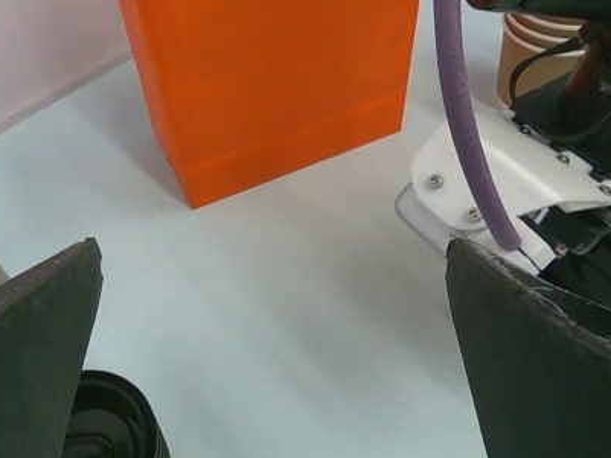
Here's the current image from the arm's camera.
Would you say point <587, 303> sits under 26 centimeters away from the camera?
yes
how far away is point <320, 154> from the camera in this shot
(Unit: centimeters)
52.8 centimeters
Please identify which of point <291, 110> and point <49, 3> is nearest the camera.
point <291, 110>
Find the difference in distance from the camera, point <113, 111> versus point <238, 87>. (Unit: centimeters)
16.2 centimeters
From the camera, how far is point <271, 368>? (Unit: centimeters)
42.5 centimeters
